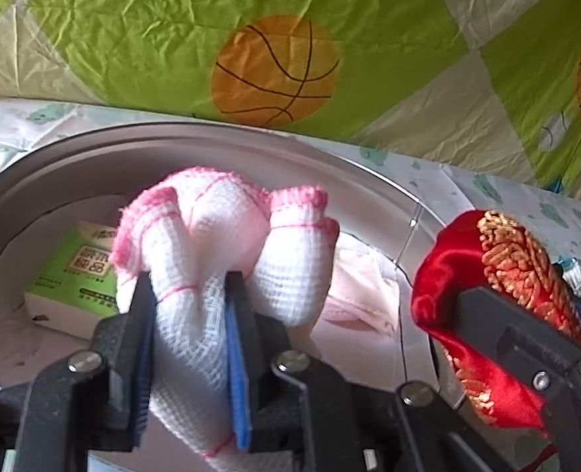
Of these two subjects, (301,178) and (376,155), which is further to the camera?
(376,155)

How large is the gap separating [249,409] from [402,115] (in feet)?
1.624

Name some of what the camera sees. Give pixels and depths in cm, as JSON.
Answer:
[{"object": "pouch", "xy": [434, 293], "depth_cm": 11.5}]

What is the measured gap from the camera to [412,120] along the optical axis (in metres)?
0.512

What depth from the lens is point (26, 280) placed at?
0.630 feet

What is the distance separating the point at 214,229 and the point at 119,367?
51mm

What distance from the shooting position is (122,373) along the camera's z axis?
0.074 meters

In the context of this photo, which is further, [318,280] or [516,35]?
[516,35]

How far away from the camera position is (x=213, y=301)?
105 millimetres

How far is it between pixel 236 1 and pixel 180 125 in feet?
0.621

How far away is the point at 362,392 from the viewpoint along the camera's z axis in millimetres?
83

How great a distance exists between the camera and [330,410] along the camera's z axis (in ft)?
0.237

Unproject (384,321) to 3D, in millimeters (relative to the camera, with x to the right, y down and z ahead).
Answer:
(60, 53, 247)

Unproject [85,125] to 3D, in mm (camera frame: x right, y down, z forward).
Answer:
(-231, -125, 408)

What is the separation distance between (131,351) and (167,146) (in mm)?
234

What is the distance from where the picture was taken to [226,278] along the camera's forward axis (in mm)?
110

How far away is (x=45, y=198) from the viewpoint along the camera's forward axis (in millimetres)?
224

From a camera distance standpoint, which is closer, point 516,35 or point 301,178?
point 301,178
